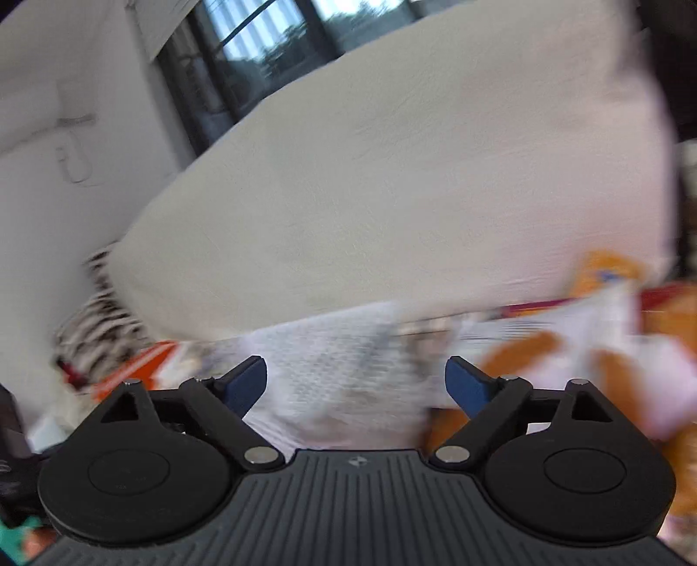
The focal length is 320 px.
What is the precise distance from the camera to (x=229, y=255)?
0.76 m

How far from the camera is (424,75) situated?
15.31 inches

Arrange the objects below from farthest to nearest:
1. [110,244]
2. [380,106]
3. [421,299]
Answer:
1. [110,244]
2. [421,299]
3. [380,106]

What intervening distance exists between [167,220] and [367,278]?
2.136ft

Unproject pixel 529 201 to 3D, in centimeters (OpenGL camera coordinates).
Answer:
(25.1, 14.1, -41.0)

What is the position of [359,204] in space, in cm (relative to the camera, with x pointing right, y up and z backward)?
(0.5, 16.2, -54.2)

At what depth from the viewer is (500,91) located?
35.2 cm

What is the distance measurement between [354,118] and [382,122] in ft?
0.16

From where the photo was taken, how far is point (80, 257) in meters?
1.33

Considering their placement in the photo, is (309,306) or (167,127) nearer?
(309,306)

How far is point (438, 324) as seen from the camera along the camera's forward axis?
561mm

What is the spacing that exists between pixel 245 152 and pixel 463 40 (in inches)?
18.57

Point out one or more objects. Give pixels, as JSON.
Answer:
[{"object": "dark-framed window", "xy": [270, 47]}]

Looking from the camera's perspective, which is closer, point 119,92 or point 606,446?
point 606,446

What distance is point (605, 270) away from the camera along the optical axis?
0.34m

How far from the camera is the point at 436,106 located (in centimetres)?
40.6

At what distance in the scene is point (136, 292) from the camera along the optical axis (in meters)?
1.17

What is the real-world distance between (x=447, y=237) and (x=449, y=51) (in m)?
0.30
